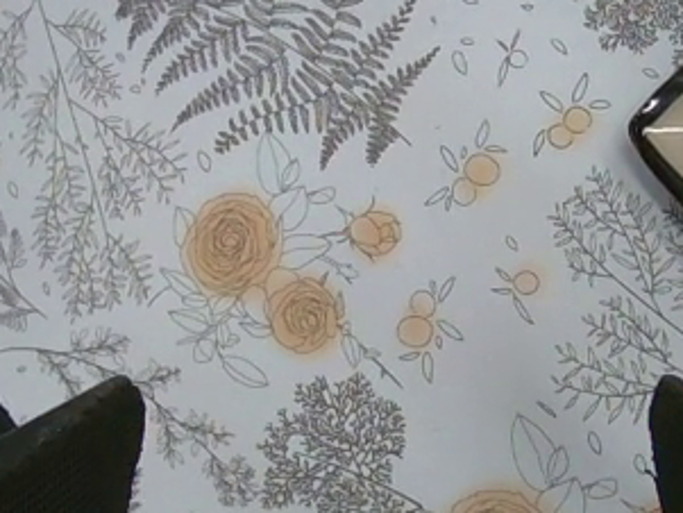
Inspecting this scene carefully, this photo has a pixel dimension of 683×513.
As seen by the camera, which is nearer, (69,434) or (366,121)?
(69,434)

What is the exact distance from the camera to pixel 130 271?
353mm

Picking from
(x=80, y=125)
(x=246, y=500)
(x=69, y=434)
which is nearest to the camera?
(x=69, y=434)

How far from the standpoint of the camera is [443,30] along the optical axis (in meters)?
0.324

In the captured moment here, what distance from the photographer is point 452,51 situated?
0.321 meters

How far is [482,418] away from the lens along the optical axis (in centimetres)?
29.4

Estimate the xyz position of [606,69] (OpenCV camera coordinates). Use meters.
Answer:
(0.091, -0.064, 0.300)

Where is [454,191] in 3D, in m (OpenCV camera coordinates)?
(0.040, -0.023, 0.312)

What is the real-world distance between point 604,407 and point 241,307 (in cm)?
13.5

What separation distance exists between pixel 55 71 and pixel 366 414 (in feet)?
0.653

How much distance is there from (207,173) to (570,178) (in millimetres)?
138

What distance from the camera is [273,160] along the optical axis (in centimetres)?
34.0

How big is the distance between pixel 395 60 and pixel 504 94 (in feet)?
0.143

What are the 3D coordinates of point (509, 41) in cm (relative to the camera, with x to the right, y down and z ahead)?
(6.0, -7.6, 31.4)

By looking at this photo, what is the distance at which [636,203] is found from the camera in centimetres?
28.8

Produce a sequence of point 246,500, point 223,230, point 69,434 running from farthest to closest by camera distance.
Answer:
point 223,230, point 246,500, point 69,434

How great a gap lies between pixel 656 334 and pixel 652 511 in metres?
0.056

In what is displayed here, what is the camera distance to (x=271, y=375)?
32.4cm

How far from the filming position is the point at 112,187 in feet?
1.192

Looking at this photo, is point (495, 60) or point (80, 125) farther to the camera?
point (80, 125)

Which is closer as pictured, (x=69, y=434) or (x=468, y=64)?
(x=69, y=434)

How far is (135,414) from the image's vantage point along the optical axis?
14.7 cm

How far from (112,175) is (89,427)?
251 mm
